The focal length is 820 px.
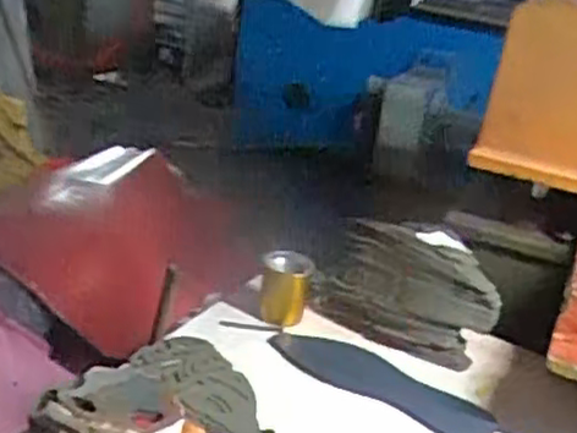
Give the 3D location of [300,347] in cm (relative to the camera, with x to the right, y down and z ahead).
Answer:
(1.7, 19.3, 120.6)

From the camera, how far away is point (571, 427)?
109.9cm

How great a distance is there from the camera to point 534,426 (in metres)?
1.105

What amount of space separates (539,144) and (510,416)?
0.502 metres

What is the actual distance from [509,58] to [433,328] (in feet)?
1.481

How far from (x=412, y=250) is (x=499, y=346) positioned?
0.624ft

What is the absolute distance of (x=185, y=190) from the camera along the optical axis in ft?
8.430

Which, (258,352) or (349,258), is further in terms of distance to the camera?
(349,258)

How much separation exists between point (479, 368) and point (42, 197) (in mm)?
1590

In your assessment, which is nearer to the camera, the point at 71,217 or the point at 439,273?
the point at 439,273

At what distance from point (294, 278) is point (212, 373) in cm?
24.5

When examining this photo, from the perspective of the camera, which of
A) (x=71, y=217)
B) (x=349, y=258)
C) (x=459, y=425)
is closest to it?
(x=459, y=425)

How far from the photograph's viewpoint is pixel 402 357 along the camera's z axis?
123.2 centimetres

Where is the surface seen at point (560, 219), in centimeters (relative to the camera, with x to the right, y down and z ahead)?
(44.6, 0.5, 136.3)

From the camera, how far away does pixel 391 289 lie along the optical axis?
123.7 centimetres

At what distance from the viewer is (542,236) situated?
4.481ft

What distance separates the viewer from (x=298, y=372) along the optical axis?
1.161 metres

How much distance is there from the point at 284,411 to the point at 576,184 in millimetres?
644

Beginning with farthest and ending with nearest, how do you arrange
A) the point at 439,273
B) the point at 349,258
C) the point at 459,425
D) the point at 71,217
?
1. the point at 71,217
2. the point at 349,258
3. the point at 439,273
4. the point at 459,425

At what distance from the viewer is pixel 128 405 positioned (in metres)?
0.930

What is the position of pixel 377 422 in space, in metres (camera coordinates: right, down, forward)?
(0.117, 0.271, 1.086)

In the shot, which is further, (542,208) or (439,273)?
(542,208)

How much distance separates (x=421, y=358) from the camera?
123.2cm
